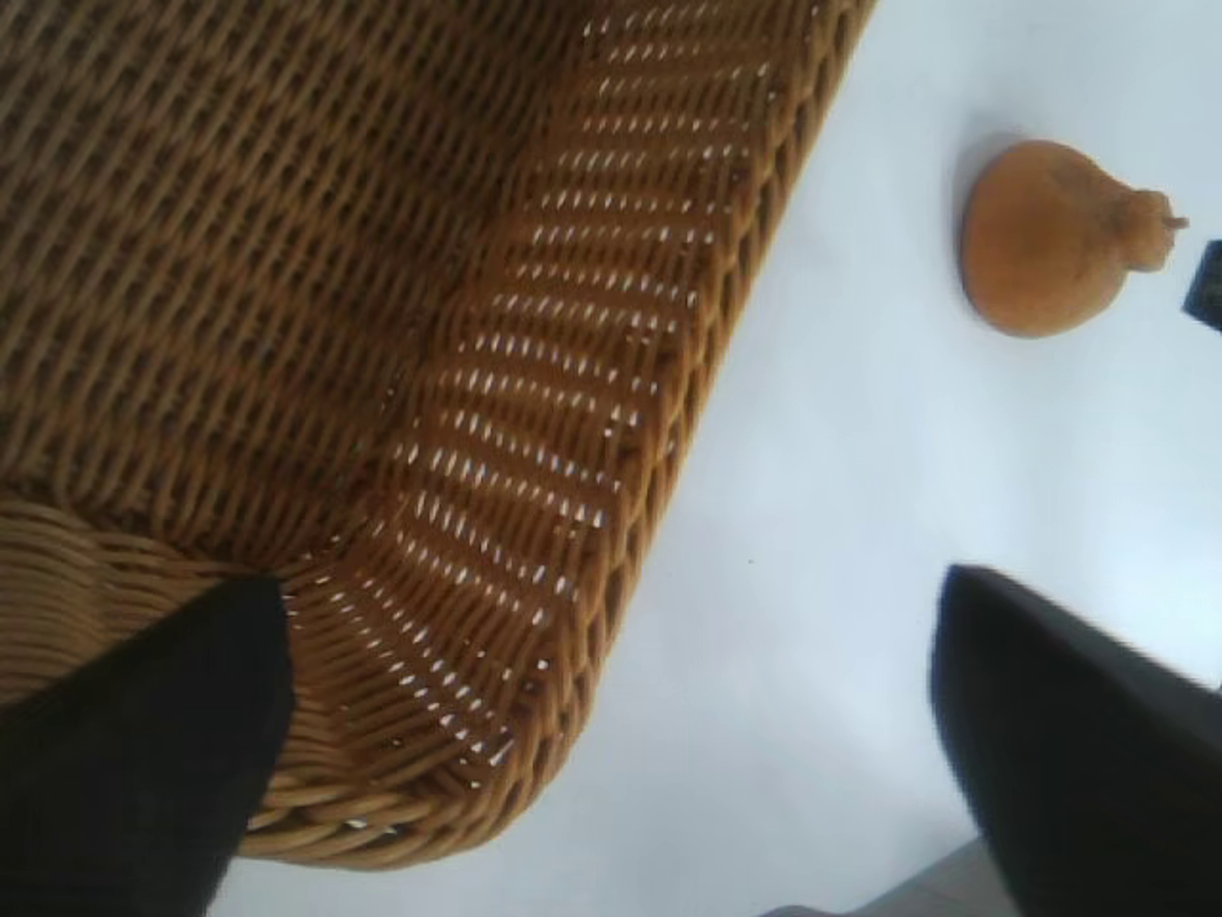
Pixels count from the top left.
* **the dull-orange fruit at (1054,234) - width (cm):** 6.9
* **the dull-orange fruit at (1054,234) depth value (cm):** 38.2
